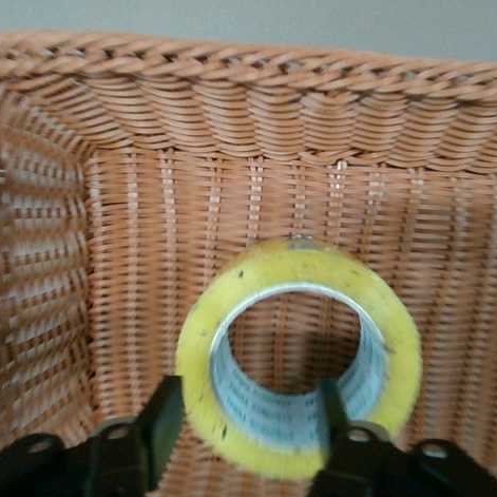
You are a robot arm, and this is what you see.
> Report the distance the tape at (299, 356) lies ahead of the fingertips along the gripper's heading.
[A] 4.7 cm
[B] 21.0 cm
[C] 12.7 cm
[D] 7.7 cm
D
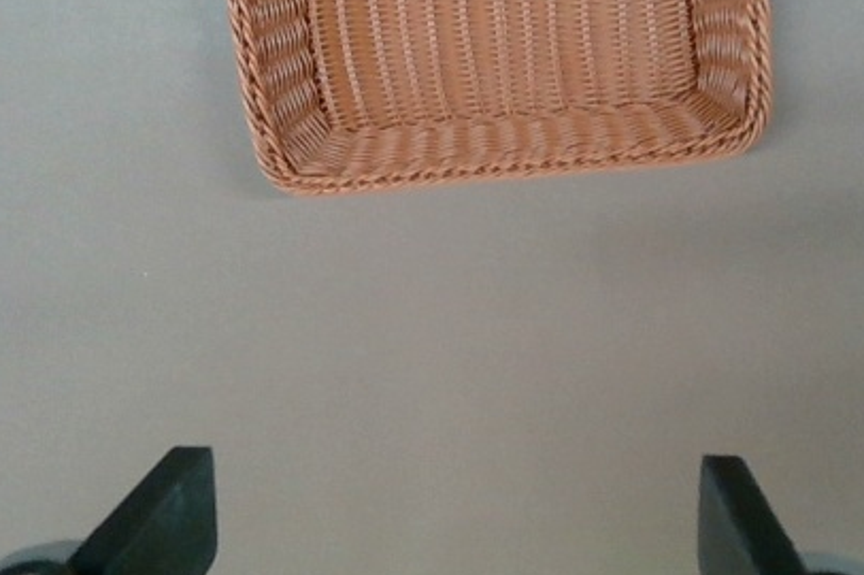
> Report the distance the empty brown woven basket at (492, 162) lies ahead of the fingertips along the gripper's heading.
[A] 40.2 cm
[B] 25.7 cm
A
